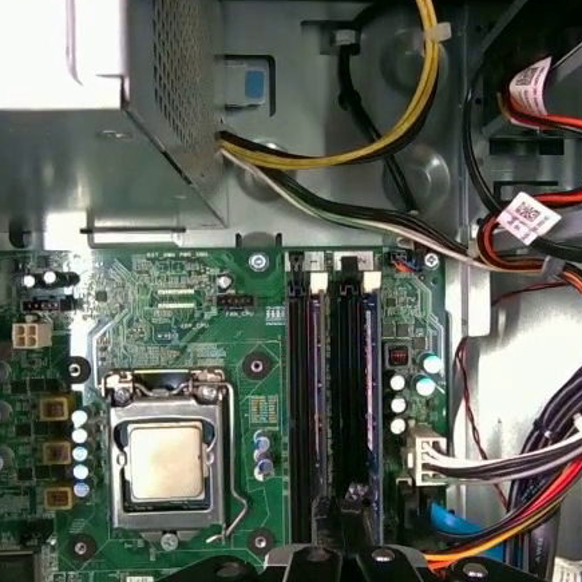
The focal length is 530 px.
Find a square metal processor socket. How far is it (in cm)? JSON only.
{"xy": [165, 470], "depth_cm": 21.7}
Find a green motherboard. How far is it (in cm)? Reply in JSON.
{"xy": [2, 363], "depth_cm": 21.7}
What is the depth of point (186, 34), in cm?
13.4
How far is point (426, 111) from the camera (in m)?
0.17
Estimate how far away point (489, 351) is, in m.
0.24
